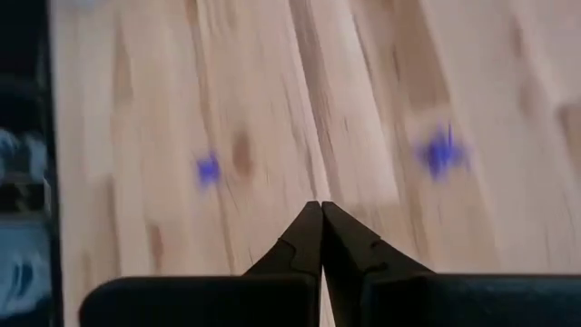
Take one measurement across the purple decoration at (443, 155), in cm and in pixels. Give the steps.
Actual size ≈ 2.1 cm
Edge pixels: (432, 137), (450, 167)
Apparent size = √((450 - 432)² + (167 - 137)²) = 35 px
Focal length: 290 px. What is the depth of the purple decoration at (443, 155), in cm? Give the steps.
Depth = focal length × actual size / apparent size = 290 × 2.1 / 35 = 17.4 cm
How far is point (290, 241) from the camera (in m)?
0.072
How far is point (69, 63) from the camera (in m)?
0.348
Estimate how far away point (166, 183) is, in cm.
26.3
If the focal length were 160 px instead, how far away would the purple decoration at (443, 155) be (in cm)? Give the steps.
Depth = focal length × actual size / apparent size = 160 × 2.1 / 35 = 9.6 cm
